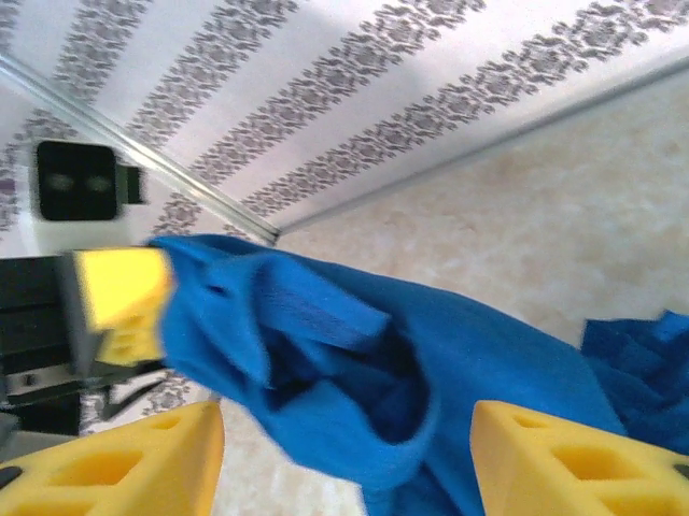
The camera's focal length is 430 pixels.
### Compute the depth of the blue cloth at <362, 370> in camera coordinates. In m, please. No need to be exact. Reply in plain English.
The range from the camera to the blue cloth at <362, 370> is 0.17 meters.

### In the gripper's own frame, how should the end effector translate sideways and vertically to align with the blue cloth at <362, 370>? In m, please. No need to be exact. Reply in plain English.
Aligning the claw with the blue cloth at <362, 370> in the gripper frame takes 0.01 meters right and 0.04 meters down.

